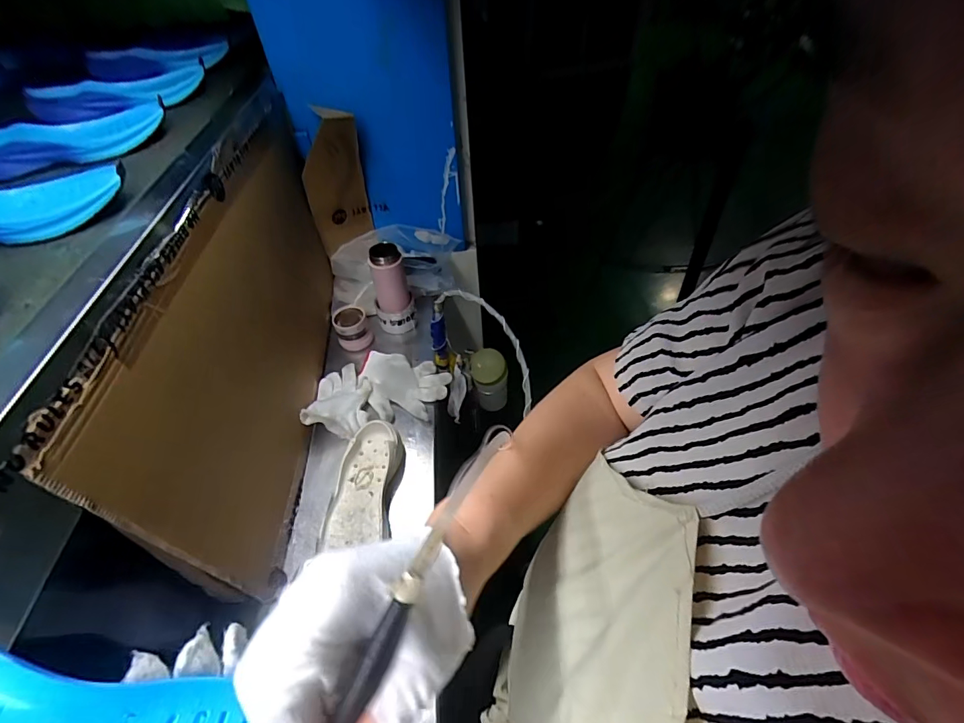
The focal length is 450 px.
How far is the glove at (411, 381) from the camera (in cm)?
81.1
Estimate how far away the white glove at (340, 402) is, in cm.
78.4
